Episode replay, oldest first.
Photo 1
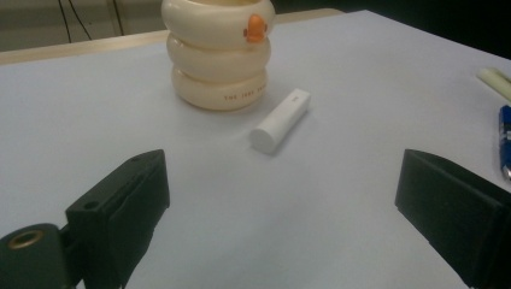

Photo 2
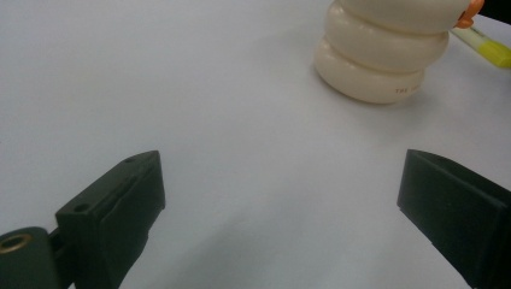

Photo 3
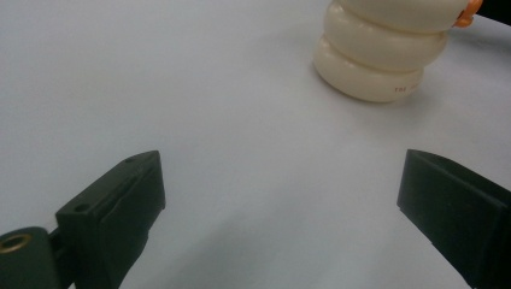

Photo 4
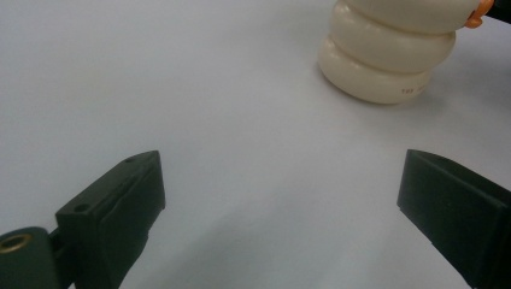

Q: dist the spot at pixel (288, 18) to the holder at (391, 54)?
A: Roughly 18.1 centimeters.
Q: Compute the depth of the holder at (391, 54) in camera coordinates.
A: Roughly 19.1 centimeters.
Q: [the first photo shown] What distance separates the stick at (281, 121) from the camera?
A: Roughly 23.3 centimeters.
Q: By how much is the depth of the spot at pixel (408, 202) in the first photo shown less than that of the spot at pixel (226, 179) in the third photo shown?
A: 7.5 centimeters.
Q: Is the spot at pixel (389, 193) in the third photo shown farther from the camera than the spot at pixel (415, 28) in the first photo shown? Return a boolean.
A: False
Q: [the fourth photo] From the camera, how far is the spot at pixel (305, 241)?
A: Roughly 14.1 centimeters.
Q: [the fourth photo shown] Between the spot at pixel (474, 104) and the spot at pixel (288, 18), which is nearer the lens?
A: The spot at pixel (474, 104).
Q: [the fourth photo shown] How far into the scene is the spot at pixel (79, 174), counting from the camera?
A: Roughly 14.9 centimeters.
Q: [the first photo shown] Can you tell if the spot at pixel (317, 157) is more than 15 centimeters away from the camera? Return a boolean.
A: True
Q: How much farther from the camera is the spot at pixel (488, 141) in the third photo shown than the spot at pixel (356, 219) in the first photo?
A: 3.4 centimeters.
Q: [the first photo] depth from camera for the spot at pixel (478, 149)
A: Roughly 25.9 centimeters.
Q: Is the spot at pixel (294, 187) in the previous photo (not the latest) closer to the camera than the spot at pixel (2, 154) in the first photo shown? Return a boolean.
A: True
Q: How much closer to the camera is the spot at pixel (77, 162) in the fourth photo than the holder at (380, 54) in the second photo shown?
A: 4.1 centimeters.
